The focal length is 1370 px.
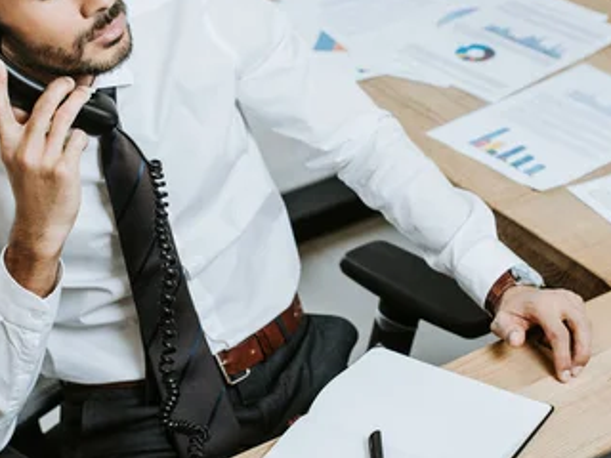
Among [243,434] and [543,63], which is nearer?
[243,434]

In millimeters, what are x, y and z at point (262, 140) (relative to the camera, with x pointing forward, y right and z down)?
(3209, -101, -209)

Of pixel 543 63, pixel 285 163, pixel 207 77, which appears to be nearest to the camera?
pixel 207 77

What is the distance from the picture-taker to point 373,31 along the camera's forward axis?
232 centimetres

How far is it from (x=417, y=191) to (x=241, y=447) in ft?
1.34

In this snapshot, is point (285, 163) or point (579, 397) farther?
point (285, 163)

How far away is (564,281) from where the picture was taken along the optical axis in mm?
1828

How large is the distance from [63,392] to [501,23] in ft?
3.34

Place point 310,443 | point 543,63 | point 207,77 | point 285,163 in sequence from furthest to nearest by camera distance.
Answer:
point 285,163 → point 543,63 → point 207,77 → point 310,443

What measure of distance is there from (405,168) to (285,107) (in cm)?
18

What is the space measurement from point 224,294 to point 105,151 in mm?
283

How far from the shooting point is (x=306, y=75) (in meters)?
1.88

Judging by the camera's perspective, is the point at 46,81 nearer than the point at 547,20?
Yes

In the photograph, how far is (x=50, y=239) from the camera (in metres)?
1.51

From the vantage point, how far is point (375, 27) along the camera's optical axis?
2333 mm

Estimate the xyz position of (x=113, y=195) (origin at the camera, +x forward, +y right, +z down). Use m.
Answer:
(1.66, -0.23, -0.04)

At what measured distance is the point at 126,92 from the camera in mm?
1726

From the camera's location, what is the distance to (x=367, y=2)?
241 cm

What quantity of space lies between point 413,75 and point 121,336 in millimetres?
716

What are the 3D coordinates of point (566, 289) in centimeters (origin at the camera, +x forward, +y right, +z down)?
(179, 34, 8)

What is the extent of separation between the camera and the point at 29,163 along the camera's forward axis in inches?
58.4

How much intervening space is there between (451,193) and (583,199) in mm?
197

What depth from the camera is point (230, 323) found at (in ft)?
6.05
